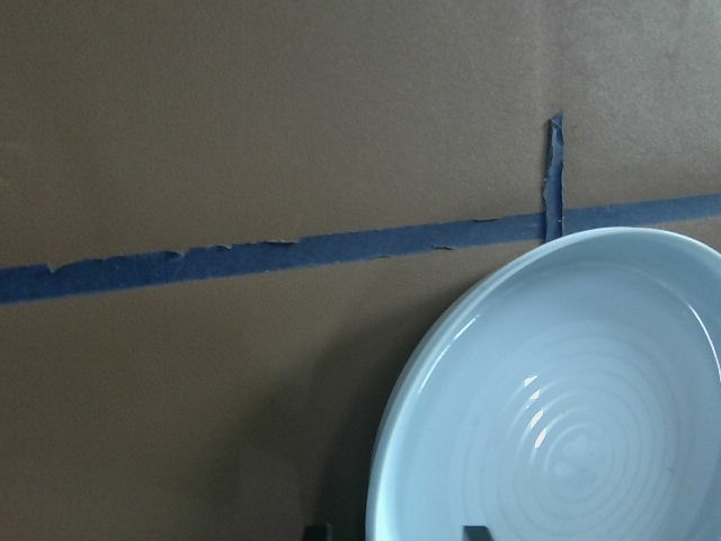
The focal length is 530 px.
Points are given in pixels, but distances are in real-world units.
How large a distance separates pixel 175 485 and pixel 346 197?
0.340 feet

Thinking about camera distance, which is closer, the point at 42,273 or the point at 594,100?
the point at 42,273

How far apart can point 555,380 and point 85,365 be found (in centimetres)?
15.7

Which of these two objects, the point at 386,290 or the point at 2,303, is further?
the point at 386,290

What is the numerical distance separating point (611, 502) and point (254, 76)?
0.205 meters

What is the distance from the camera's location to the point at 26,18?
137 mm

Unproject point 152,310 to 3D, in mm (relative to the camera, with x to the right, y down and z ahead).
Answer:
(-61, 9, 155)

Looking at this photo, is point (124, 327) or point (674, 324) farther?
point (674, 324)

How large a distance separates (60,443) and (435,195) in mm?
138

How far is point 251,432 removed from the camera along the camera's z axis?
16.9cm

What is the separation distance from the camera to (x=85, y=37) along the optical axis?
142mm

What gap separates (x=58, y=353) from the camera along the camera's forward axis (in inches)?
5.80

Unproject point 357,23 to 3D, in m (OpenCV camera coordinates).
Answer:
(-0.001, -0.081, 0.167)

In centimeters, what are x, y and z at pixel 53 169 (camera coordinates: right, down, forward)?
(-8.3, -3.0, 14.3)

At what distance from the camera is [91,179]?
0.146 m

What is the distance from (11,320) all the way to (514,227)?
0.162 metres

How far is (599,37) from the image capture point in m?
0.199

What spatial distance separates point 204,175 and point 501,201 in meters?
0.103

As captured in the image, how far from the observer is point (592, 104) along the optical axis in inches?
7.90

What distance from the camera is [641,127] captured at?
0.210 m

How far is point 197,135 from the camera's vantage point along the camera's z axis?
15.4 centimetres
